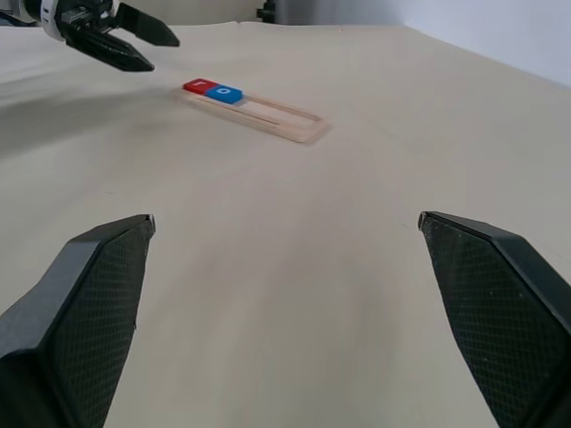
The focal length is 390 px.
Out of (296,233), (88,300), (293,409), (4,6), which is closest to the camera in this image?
(88,300)

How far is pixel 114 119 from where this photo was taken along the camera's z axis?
1.222 ft

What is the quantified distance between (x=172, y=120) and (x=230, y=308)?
24.9 cm

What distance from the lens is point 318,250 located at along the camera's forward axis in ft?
0.810

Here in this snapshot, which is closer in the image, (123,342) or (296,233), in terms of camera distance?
(123,342)

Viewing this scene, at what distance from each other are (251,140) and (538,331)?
32.8cm

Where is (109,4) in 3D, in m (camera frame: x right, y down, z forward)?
(-0.175, -0.209, 0.375)

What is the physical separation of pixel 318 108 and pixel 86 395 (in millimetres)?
416

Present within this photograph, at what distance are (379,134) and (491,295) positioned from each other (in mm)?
352

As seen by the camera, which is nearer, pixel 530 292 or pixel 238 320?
pixel 530 292

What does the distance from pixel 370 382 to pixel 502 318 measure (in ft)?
0.378

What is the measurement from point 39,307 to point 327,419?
0.133 m

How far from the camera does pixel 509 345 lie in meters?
0.071

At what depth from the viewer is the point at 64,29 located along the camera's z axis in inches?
13.69

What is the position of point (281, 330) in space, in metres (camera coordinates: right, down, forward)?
(-0.002, 0.057, 0.194)

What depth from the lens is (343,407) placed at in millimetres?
163

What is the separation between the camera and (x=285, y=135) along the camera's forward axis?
0.382 m

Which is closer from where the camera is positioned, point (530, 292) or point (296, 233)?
point (530, 292)

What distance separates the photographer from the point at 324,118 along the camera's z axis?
0.427 meters

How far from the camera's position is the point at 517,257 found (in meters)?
0.071

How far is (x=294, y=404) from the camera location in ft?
0.536

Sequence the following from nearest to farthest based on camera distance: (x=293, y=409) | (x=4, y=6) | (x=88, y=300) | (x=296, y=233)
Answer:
(x=88, y=300) → (x=293, y=409) → (x=296, y=233) → (x=4, y=6)

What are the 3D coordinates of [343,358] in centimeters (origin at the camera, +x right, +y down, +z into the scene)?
(2.7, 6.7, 18.4)
